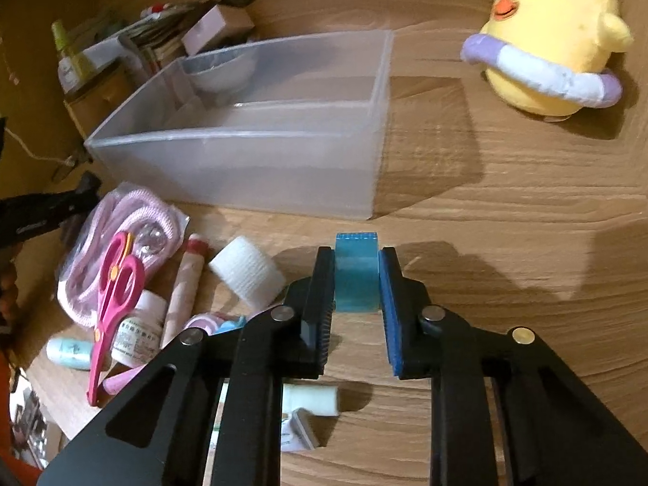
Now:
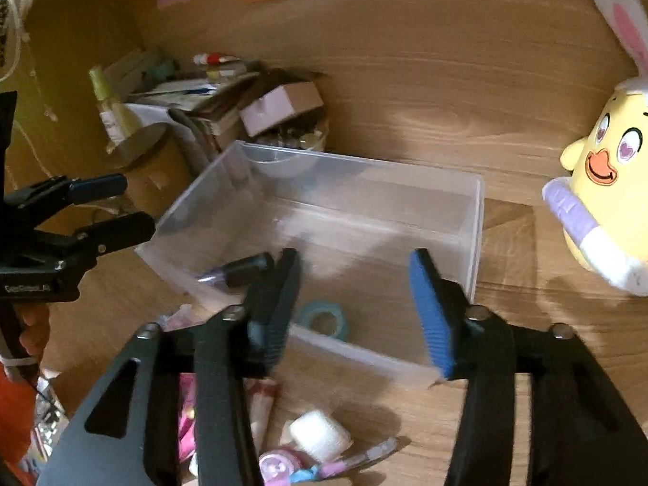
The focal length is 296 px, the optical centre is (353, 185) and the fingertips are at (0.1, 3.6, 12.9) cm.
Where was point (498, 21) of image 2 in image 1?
out of view
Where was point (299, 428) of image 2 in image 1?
[217, 257]
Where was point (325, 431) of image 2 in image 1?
[244, 252]
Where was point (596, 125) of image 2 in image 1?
out of view
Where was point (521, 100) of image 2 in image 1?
out of view
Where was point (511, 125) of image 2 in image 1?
[425, 14]
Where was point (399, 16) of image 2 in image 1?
out of view
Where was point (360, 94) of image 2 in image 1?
[286, 11]
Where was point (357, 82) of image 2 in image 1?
[282, 0]
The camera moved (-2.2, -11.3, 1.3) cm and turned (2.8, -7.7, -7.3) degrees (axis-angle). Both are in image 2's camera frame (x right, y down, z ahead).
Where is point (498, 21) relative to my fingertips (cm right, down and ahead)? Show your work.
In image 1: out of view, so can't triangulate
Estimated depth ~ 22.6 cm
Right of the camera ~ 13.9 cm
Down from the camera ~ -15.7 cm
Offset = (right, down, depth) - fingertips = (13.9, -15.7, 22.6) - (0.1, 3.6, 12.9) = (13.8, -19.3, 9.7) cm
If I closed now, would that point be between the fingertips? no
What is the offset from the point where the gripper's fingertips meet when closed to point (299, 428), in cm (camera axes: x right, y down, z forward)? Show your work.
In image 1: (217, 257)
Lens distortion: too large to triangulate
Estimated depth ~ 13.3 cm
Right of the camera ~ -3.3 cm
Down from the camera ~ 14.9 cm
Offset = (right, down, depth) - fingertips = (-3.3, 14.9, 13.3) - (0.1, 3.6, 12.9) = (-3.4, 11.3, 0.4) cm
If I closed now, would that point be between the fingertips? no
